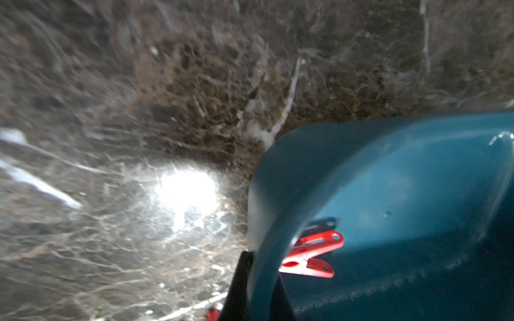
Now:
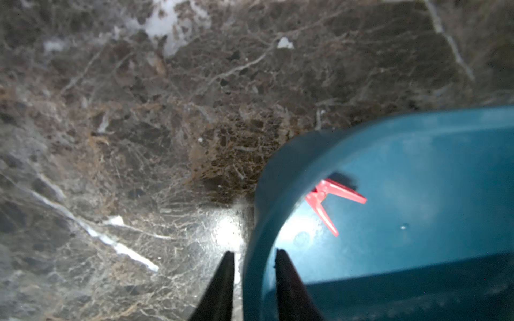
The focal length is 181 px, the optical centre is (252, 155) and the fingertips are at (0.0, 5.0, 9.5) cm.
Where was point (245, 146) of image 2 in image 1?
[212, 77]
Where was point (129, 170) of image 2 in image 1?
[36, 65]
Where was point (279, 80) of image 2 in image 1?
[266, 3]
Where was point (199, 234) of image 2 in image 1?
[140, 172]
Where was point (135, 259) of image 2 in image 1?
[45, 192]
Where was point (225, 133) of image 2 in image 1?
[189, 51]
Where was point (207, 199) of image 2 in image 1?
[155, 132]
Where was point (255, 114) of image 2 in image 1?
[231, 39]
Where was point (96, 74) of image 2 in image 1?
out of view
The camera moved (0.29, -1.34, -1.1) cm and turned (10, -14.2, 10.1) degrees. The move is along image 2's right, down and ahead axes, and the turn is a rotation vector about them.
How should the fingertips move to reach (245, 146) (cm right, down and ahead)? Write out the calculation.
In image 1: (212, 77)
Lens distortion: small, but non-square pixels can throw off triangulation
Depth ≈ 11.1 cm
Right of the camera = (x − centre x) × depth ÷ focal length = (245 − 252) × 11.1 ÷ 181 = -0.4 cm
Down from the camera = (y − centre y) × depth ÷ focal length = (146 − 155) × 11.1 ÷ 181 = -0.6 cm
Offset = (right, down, depth) − fingertips = (-0.4, -0.6, 11.1) − (0.0, 5.0, 9.5) = (-0.4, -5.6, 1.6) cm
If I closed now, would that point be between the fingertips? no
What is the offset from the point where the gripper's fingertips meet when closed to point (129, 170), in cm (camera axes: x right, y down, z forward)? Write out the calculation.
In image 1: (36, 65)
Lens distortion: small, but non-square pixels can throw off triangulation
Depth ≈ 10.7 cm
Right of the camera = (x − centre x) × depth ÷ focal length = (129 − 252) × 10.7 ÷ 181 = -7.3 cm
Down from the camera = (y − centre y) × depth ÷ focal length = (170 − 155) × 10.7 ÷ 181 = 0.9 cm
Offset = (right, down, depth) − fingertips = (-7.3, 0.9, 10.7) − (0.0, 5.0, 9.5) = (-7.3, -4.1, 1.2) cm
If I closed now, would that point be between the fingertips? no
